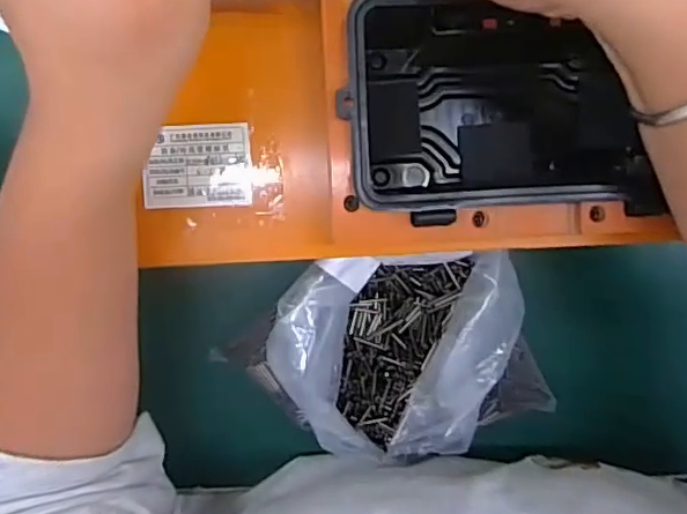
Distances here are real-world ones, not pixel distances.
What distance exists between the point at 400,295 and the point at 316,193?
93mm

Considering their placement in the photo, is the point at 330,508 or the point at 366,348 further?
the point at 366,348

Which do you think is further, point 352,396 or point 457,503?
point 352,396

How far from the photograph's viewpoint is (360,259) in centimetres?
36.7

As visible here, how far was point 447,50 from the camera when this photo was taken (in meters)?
0.367

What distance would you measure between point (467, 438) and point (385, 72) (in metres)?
0.213

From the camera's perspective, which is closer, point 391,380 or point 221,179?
point 221,179

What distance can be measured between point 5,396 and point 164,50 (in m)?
0.158

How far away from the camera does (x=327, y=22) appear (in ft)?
0.985

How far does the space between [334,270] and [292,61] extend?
11.1 cm

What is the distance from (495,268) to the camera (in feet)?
1.195

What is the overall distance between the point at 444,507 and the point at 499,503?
26mm

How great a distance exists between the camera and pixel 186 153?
32.6cm

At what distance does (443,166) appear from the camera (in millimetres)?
375

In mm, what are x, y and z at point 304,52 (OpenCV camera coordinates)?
(-19, -99, 321)

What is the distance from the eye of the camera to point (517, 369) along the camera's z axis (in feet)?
1.317

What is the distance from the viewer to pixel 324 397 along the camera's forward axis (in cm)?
37.4

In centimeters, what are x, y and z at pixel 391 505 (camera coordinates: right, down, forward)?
(2.3, 12.0, 32.0)

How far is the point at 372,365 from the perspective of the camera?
39.2cm

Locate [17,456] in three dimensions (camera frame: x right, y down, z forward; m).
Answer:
(-0.136, 0.084, 0.277)

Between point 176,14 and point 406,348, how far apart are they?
0.246 meters
